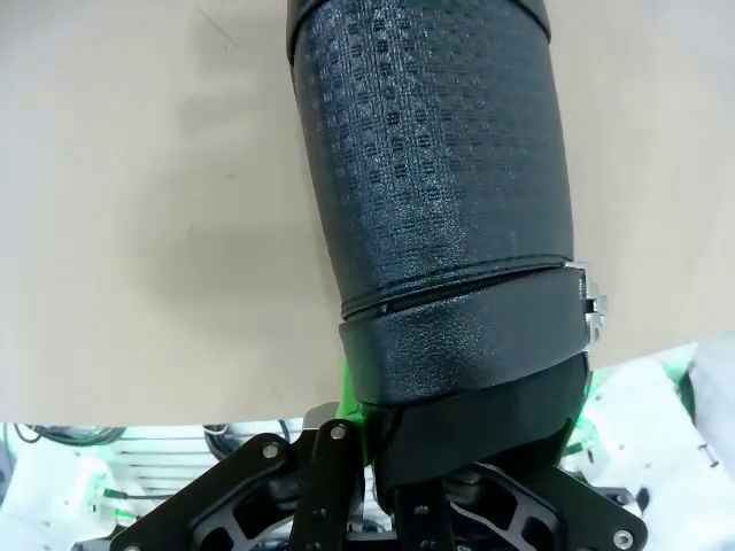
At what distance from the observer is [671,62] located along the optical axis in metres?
0.15

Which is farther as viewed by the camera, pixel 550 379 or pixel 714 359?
pixel 714 359

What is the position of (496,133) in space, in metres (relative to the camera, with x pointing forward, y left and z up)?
(0.082, -0.027, 0.032)

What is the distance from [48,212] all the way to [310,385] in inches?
6.93

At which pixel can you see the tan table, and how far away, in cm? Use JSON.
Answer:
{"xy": [138, 207], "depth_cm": 17.3}

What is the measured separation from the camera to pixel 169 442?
1.512 feet

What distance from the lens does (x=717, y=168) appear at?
18.8 centimetres

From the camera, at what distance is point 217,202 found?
0.18 m

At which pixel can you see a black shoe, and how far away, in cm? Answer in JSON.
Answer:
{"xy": [436, 171], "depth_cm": 8.1}

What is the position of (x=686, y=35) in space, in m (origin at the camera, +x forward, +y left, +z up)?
(0.146, -0.173, 0.137)

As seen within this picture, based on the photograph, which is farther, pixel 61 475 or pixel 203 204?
pixel 61 475

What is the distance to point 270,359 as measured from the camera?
0.22 metres

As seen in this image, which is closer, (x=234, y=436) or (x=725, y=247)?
(x=725, y=247)

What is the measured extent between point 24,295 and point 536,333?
261mm

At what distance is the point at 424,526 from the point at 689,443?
0.47 metres

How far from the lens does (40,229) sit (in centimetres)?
16.9

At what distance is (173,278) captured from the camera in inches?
7.62

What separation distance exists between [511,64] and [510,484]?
0.311ft

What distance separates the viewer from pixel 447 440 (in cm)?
8.3
